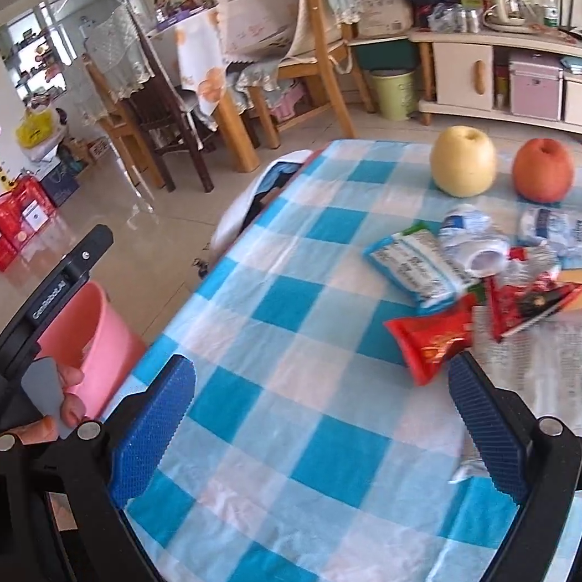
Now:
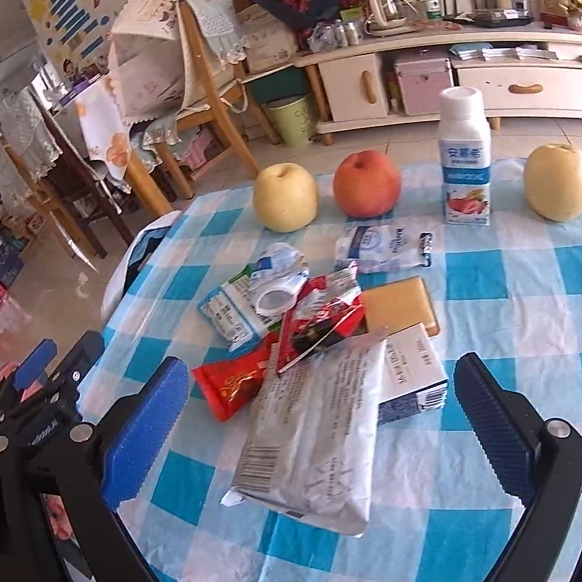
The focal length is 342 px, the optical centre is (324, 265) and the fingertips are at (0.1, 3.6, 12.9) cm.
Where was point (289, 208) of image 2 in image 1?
[477, 173]
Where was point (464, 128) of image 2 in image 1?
out of view
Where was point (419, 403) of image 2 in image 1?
out of view
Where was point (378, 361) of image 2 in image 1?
out of view
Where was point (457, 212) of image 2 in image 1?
out of view
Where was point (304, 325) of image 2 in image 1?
[522, 292]
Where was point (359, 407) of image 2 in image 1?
out of view
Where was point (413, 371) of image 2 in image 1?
out of view
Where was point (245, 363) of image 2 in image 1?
[452, 323]
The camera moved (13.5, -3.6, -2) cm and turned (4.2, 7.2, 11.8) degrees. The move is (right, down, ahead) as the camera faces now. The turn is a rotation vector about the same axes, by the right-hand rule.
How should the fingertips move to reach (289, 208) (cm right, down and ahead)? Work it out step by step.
Match in image 1: (477, 173)
Lens distortion: too large to triangulate
Depth by eye ~ 37.4 cm
Right of the camera = (x - centre x) * depth / focal length = (289 - 324) * 37.4 / 342 = -3.8 cm
Down from the camera = (y - centre y) * depth / focal length = (208 - 265) * 37.4 / 342 = -6.2 cm
From the fingertips = (right, down, depth) - fingertips = (-3.8, -6.2, 37.4) - (0.1, 3.6, 12.9) = (-3.9, -9.8, 24.5) cm
Would the fingertips close on that exact spot? no
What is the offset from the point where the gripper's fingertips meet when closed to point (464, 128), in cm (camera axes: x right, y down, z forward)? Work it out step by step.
Match in image 1: out of view, so can't triangulate
Depth by eye ~ 26.0 cm
Right of the camera ~ 12.1 cm
Down from the camera ~ -11.8 cm
From the fingertips = (right, down, depth) - fingertips = (12.1, -11.8, 26.0) - (0.1, 3.6, 12.9) = (12.0, -15.4, 13.1) cm
Would the fingertips close on that exact spot? no
